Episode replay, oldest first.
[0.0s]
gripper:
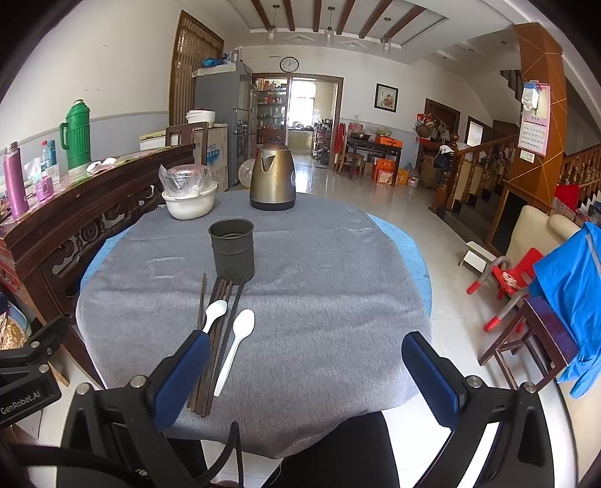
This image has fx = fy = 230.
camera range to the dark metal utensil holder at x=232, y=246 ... 359 millimeters
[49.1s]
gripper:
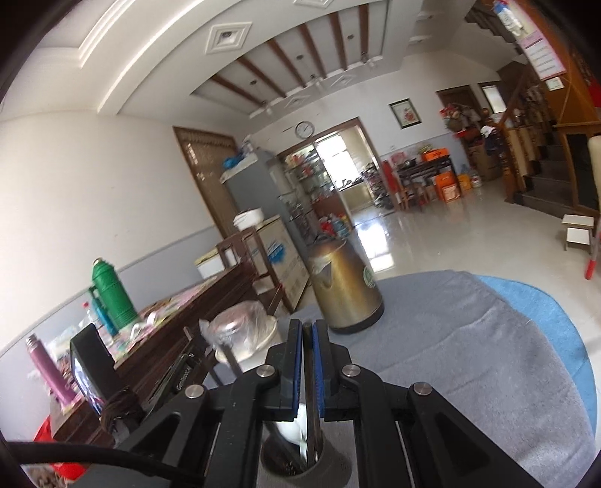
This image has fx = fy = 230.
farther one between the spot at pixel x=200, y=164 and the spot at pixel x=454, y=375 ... the spot at pixel x=200, y=164
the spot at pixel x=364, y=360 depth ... 410 millimeters
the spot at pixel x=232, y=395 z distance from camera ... 67 millimeters
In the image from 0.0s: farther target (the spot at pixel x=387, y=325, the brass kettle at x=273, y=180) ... the brass kettle at x=273, y=180
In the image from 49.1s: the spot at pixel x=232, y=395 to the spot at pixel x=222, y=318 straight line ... 495 millimeters
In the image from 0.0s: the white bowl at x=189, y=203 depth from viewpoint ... 596 millimeters
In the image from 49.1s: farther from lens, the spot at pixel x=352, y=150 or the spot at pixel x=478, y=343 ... the spot at pixel x=352, y=150
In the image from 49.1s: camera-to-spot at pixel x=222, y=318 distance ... 522 millimeters
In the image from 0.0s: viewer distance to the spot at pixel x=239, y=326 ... 311 millimeters
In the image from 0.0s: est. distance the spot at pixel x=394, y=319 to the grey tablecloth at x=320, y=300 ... 126 millimeters
